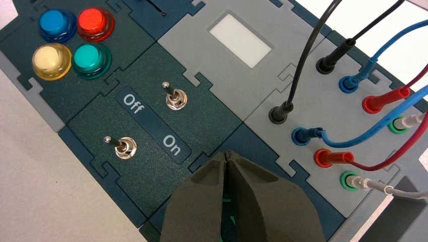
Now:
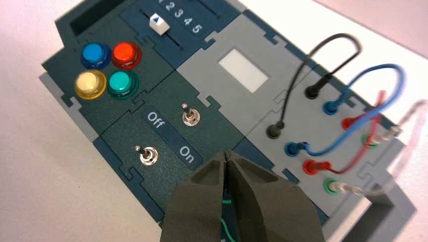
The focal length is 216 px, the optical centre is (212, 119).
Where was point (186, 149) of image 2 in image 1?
[171, 139]
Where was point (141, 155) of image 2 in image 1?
[115, 147]
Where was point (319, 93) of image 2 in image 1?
[335, 66]
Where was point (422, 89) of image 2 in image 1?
out of view
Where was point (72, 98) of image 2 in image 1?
[31, 79]
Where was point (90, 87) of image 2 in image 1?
[51, 65]
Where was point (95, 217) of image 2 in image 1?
[76, 215]
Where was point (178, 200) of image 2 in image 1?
on the gripper
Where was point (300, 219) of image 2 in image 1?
on the gripper
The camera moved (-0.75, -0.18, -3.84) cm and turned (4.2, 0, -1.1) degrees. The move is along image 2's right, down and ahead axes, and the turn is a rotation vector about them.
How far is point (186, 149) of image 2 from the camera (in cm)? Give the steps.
In image 1: (171, 139)
Lens distortion: small
Corrected for the turn = (171, 139) rotated by (-4.2, 0, 1.1) degrees = (170, 154)
Shift in x = 170 - 186 = -16 px
Pixels from centre = 170 - 212 = -42 px
Depth = (focal length × move right - pixels from centre × move ahead) / shift = (216 × (-0.75) - (-42) × (-3.84)) / (-16) = (-162 - 161.28) / (-16) = -323.28 / (-16) = 20.2 cm
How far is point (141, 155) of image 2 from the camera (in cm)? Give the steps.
In image 1: (115, 147)
Lens distortion: small
Corrected for the turn = (115, 147) rotated by (-4.2, 0, 1.1) degrees = (113, 161)
Shift in x = 113 - 141 = -28 px
Pixels from centre = 113 - 212 = -99 px
Depth = (focal length × move right - pixels from centre × move ahead) / shift = (216 × (-0.75) - (-99) × (-3.84)) / (-28) = (-162 - 380.16) / (-28) = -542.16 / (-28) = 19.4 cm
